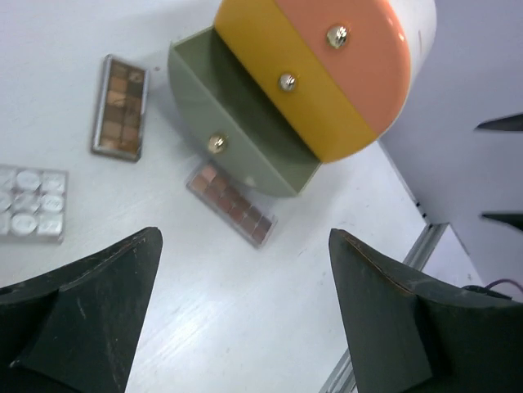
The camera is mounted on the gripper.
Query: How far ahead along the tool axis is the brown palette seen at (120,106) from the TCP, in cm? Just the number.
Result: 24.2
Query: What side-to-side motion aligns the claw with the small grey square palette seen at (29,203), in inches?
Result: 8.2 to the left
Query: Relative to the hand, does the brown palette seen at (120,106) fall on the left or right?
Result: left
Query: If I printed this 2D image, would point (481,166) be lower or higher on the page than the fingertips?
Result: higher
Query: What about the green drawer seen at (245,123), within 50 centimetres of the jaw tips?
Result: yes
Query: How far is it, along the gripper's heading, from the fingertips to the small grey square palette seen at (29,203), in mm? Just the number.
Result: 102
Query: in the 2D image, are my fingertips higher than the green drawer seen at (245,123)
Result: no
